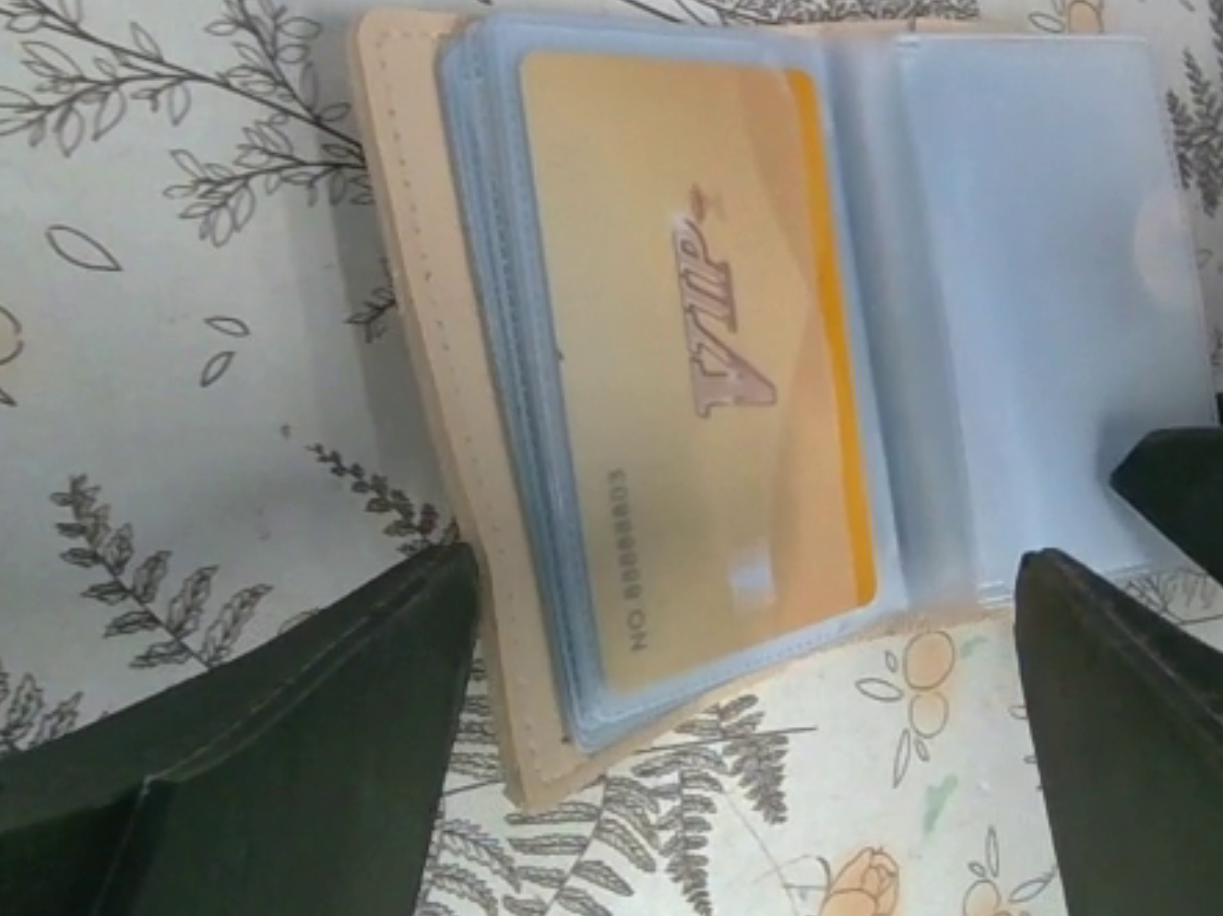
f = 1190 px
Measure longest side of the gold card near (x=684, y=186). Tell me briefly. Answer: The estimated length of the gold card near (x=684, y=186) is 8.5 centimetres.
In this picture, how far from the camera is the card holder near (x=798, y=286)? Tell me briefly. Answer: The z-distance from the camera to the card holder near (x=798, y=286) is 18.2 centimetres.
